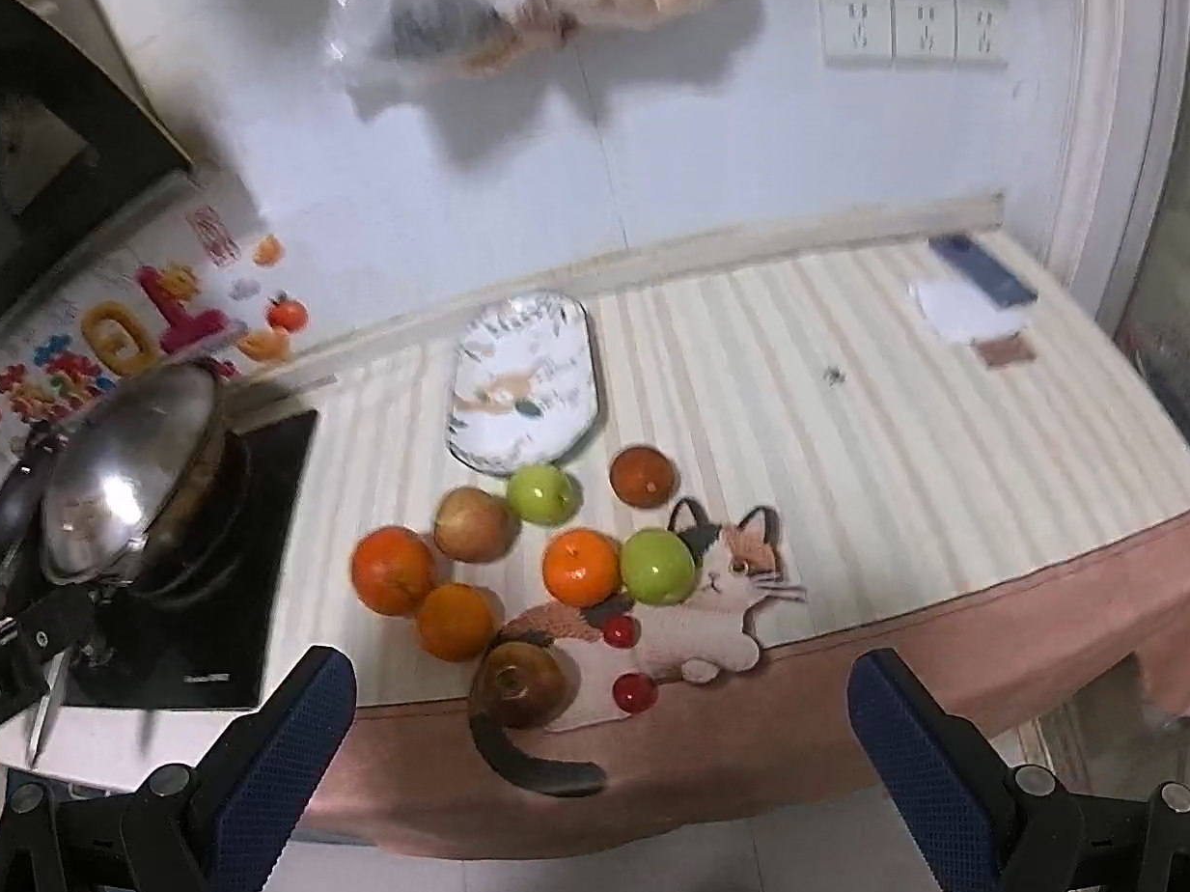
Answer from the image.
required jaw opening for the round orange fruit near <580, 568> (m) ... 0.060
sensor-to-round orange fruit near <580, 568> distance (m) ... 0.453
